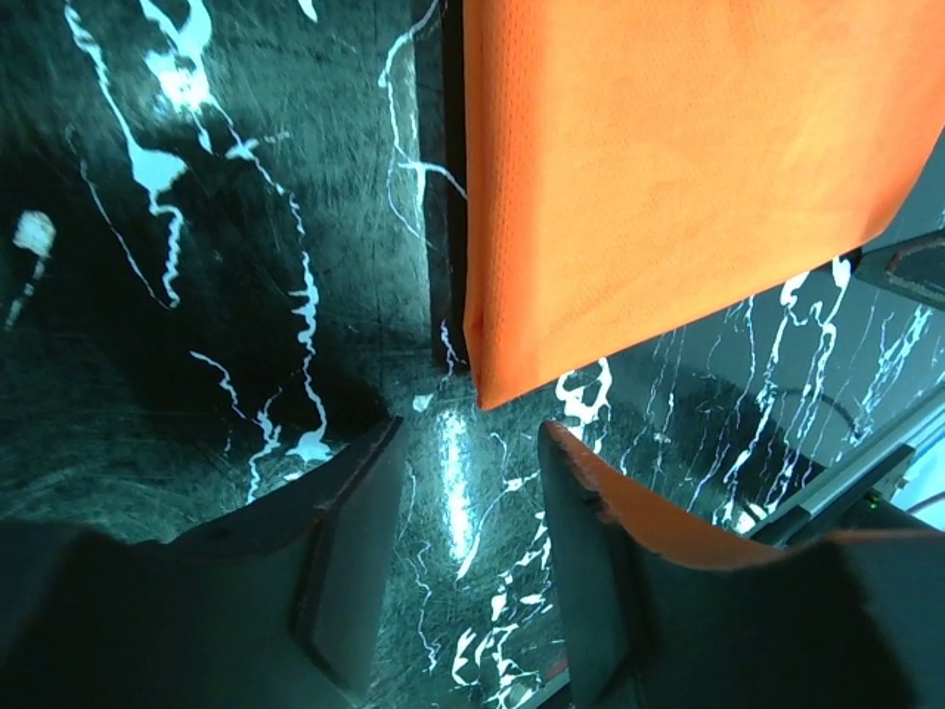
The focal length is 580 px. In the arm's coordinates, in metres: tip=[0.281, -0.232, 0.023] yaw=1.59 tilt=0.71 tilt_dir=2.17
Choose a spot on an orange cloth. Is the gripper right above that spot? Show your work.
Orange cloth: pixel (674, 155)
Going straight down, the gripper lands at: (438, 410)
Offset right in the image ~ 0.065 m
Offset up in the image ~ 0.064 m
Image right, in the arm's axes = (cos(yaw), sin(yaw)) = (cos(1.59), sin(1.59)) = (-0.019, 1.000)
Image up, in the arm's axes = (-sin(yaw), cos(yaw)) = (-1.000, -0.019)
Move = offset right * image right + offset up * image up = 0.065 * (-0.019, 1.000) + 0.064 * (-1.000, -0.019) = (-0.065, 0.064) m
Goal = tip + move = (0.281, -0.232) + (-0.065, 0.064) = (0.216, -0.168) m
Length of the move = sqrt((-0.065)**2 + 0.064**2) = 0.091 m
Lined up (within 0.02 m)? 0.091 >= 0.02, so no
